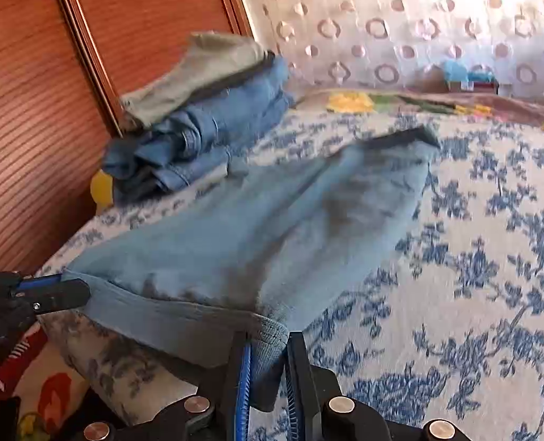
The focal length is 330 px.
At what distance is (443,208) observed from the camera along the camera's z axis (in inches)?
10.50

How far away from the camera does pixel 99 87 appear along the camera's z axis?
788mm

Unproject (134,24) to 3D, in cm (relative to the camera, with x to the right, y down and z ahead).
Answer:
(-42.4, -63.4, 83.3)

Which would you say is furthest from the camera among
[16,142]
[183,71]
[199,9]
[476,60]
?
[476,60]

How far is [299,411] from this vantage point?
0.074 meters

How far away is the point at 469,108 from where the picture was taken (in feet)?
3.570

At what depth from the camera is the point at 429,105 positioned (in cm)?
117.8

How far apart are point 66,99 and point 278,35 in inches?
69.02

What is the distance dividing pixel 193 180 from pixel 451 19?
6.438 feet

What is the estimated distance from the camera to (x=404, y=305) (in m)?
0.199

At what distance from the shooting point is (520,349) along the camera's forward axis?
14.4cm

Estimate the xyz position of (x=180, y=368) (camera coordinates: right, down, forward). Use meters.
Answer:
(-0.045, 0.072, 0.145)

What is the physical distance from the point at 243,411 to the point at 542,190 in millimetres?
347

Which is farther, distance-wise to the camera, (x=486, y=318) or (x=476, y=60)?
(x=476, y=60)

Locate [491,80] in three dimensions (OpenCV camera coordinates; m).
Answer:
(1.257, -0.855, 1.466)

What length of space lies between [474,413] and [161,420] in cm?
15.9

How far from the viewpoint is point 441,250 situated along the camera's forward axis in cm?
22.6

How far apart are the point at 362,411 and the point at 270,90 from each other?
445 mm

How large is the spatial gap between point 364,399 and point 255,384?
83mm

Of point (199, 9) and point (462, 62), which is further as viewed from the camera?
point (462, 62)

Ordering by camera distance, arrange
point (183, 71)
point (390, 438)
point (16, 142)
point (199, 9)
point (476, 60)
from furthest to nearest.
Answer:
point (476, 60)
point (199, 9)
point (16, 142)
point (183, 71)
point (390, 438)

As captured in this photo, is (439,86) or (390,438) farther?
(439,86)

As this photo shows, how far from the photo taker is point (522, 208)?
0.240 meters
